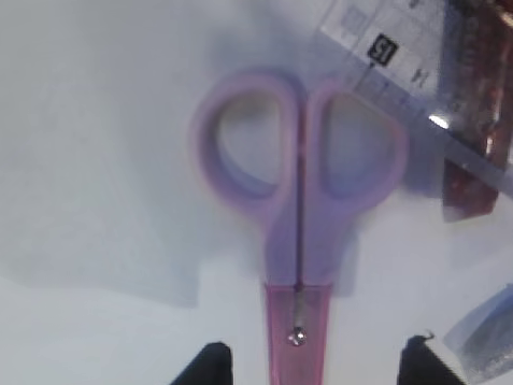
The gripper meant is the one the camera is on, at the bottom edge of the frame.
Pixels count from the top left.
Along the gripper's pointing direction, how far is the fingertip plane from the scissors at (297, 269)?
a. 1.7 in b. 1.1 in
b.
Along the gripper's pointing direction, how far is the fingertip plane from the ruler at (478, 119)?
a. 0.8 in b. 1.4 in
a.
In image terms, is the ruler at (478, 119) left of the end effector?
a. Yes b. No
b.
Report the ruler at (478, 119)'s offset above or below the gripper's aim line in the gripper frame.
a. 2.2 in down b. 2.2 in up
b.
